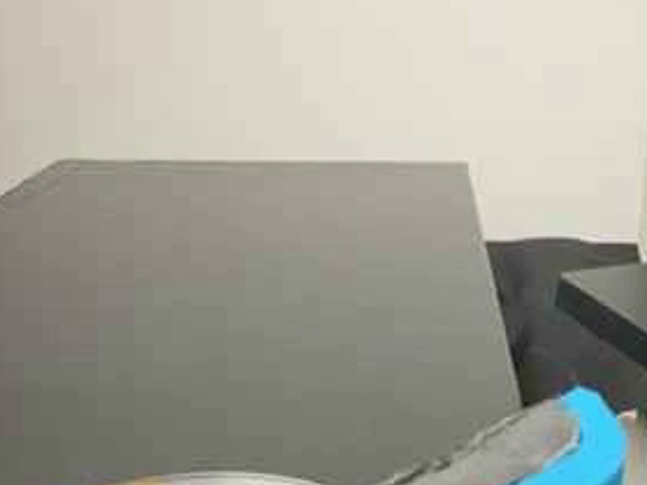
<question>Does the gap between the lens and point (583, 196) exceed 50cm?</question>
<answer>yes</answer>
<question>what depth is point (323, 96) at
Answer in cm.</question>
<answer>Around 106.9cm.</answer>
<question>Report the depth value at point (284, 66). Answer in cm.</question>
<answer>About 106.5cm.</answer>
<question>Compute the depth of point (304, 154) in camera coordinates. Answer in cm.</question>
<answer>I'd estimate 109.7cm.</answer>
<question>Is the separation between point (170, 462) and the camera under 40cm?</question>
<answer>yes</answer>
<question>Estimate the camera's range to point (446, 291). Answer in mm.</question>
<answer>I'd estimate 400mm.</answer>
